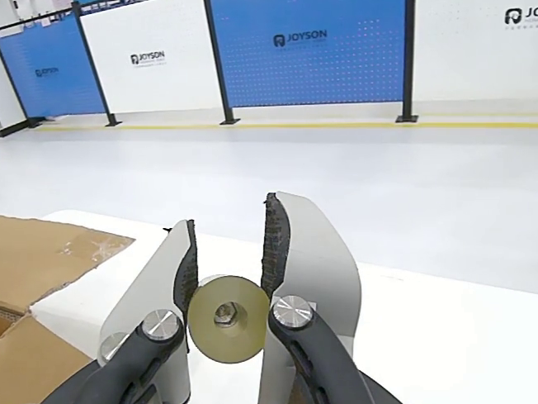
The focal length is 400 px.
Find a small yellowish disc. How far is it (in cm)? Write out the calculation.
Pixel: (225, 329)
Endpoints: (222, 362), (232, 275)
Apparent size = √((232 − 222)² + (362 − 275)²) = 88 px
Actual size ≈ 2.5 cm
Distance = focal length × actual size / apparent size = 400 × 2.5 / 88 = 11.4 cm
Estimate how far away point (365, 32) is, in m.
2.484
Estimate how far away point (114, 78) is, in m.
3.547
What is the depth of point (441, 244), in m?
1.499
